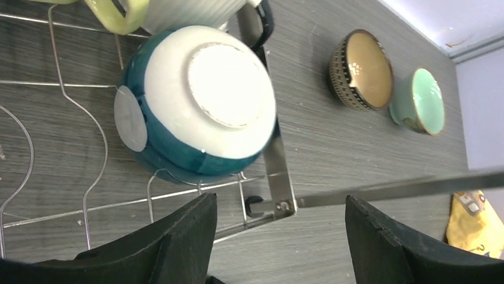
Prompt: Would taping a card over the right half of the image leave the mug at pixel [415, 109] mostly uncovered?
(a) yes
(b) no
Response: b

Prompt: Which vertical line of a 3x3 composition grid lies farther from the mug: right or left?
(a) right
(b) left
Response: b

